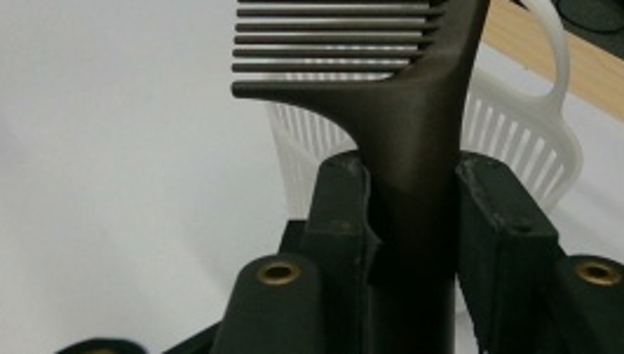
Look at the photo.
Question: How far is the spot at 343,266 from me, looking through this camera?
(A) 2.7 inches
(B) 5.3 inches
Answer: A

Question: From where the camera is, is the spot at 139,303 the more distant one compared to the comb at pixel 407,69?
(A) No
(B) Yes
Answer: B

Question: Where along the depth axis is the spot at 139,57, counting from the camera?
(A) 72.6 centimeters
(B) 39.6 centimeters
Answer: B

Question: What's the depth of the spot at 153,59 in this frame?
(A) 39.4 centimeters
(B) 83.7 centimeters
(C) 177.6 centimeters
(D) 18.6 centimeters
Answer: A

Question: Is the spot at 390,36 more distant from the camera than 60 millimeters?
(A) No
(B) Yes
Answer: B

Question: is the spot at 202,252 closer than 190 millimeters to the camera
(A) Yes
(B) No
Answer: B

